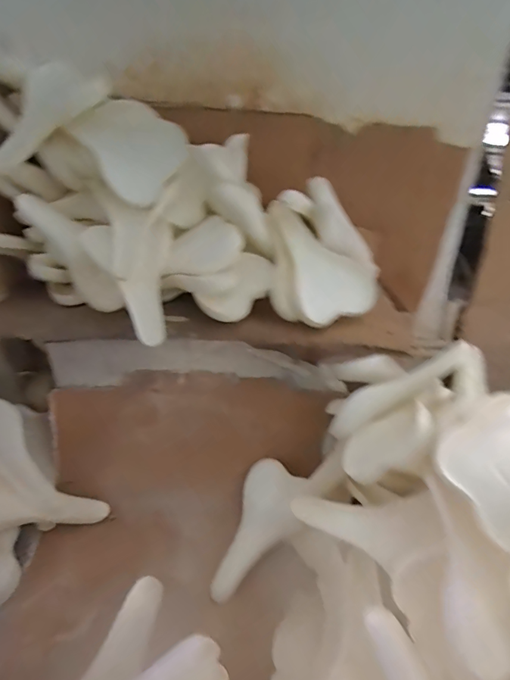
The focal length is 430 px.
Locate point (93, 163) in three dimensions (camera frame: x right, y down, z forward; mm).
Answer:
(-331, -362, 885)

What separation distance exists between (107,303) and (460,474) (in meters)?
0.72

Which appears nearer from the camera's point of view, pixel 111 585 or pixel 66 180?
pixel 111 585

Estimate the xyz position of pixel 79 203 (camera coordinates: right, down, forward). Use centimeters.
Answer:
(-35.2, -27.3, 86.6)

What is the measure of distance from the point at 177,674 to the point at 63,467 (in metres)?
0.55

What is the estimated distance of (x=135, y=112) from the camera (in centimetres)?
80.1

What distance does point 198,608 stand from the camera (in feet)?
2.42

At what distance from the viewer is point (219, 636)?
2.276 ft

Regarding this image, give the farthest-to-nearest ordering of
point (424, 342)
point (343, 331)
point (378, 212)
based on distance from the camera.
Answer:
point (424, 342), point (378, 212), point (343, 331)

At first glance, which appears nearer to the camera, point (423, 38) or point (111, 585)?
point (111, 585)

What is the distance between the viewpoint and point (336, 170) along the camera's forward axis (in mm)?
1039

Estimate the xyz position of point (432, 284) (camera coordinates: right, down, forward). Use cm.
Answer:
(49.4, -15.5, 120.4)

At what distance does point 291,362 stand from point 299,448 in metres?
0.18

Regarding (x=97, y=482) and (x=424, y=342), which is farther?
(x=424, y=342)

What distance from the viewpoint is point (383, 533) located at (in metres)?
0.59

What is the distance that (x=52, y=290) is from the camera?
0.86 m

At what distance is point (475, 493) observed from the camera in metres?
0.53

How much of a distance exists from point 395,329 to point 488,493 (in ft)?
1.13

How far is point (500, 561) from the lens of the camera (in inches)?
19.09

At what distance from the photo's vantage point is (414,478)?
720 millimetres

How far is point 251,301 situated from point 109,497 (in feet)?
1.72

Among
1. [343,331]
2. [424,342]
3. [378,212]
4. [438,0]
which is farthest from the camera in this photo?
[424,342]

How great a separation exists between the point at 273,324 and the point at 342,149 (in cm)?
50.8
